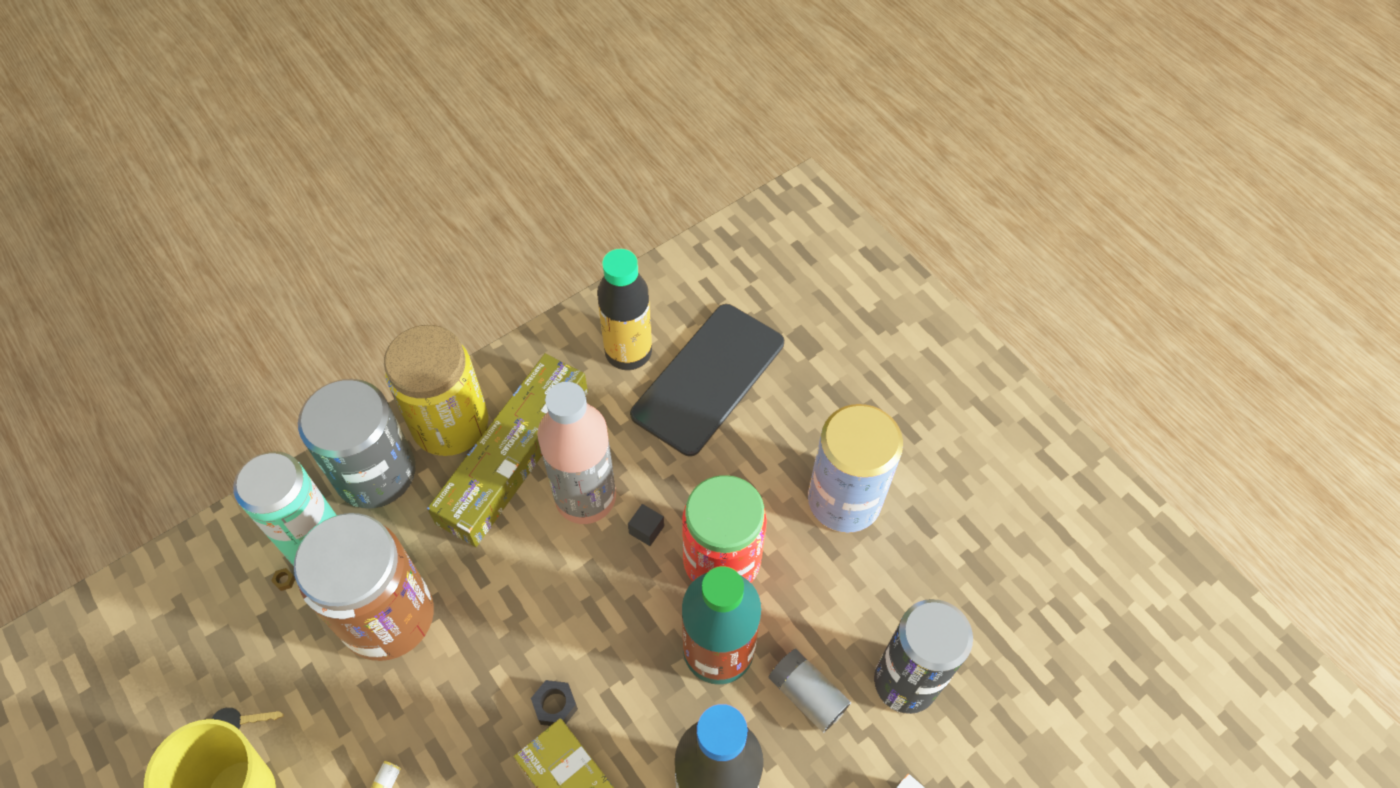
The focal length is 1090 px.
The bottle seen at column 624, row 311 has a depth from the camera of 0.962 m.
In the real scene, the bottle seen at column 624, row 311 and the spot at column 946, row 295 are separated by 0.341 m, point to point.
From where the picture was taken, the block seen at column 646, row 524 is about 0.944 m away.
For the spot at column 946, row 295 versus the can seen at column 854, row 467, closer to the camera is the can seen at column 854, row 467.
Looking through the camera, the spot at column 291, row 518 is about 0.852 m away.
The camera sees the spot at column 312, row 526 at a depth of 0.881 m.
The spot at column 172, row 298 lies at roughly 2.192 m from the camera.
